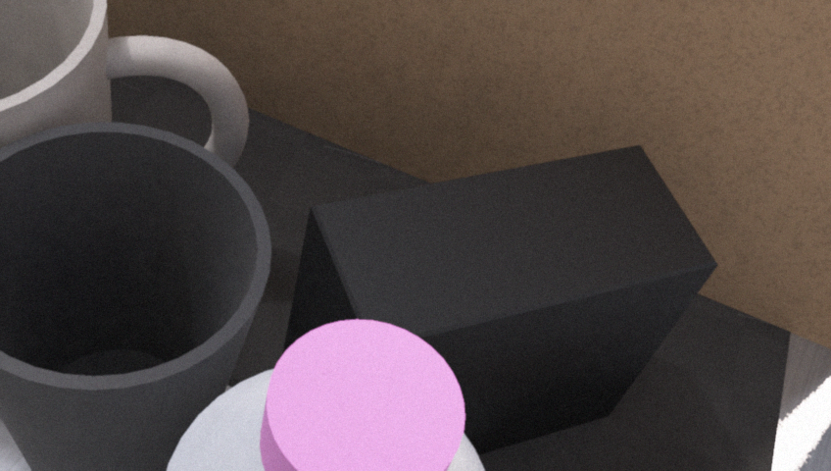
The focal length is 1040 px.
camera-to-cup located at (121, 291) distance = 27.6 cm
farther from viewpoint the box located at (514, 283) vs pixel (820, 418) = pixel (820, 418)
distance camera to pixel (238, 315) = 21.5 cm
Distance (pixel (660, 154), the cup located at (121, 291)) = 16.2 cm
